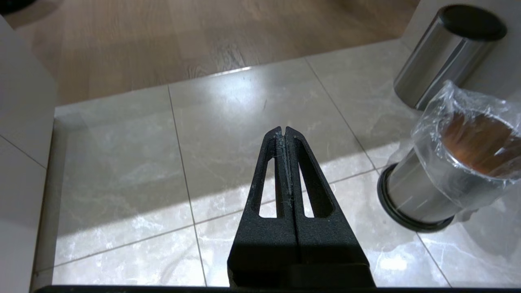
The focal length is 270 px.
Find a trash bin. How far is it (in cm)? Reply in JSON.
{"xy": [465, 29], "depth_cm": 80.2}
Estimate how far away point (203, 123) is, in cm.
98.9
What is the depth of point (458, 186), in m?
0.55
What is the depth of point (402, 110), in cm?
104.0
